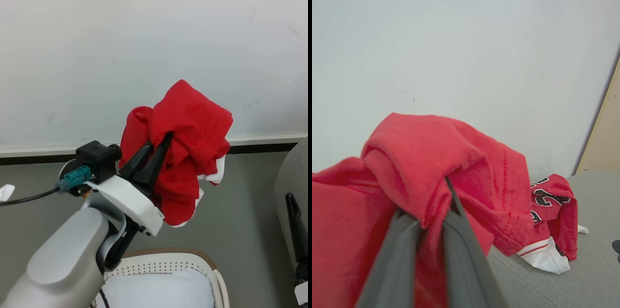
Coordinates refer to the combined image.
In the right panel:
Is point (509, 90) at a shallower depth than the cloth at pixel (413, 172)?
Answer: No
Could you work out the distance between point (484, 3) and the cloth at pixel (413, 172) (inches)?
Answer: 28.8 in
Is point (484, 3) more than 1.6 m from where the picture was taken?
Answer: No
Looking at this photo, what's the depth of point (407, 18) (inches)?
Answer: 20.4 in
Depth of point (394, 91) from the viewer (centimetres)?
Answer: 55.4 cm
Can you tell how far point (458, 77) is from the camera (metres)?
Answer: 0.691 m
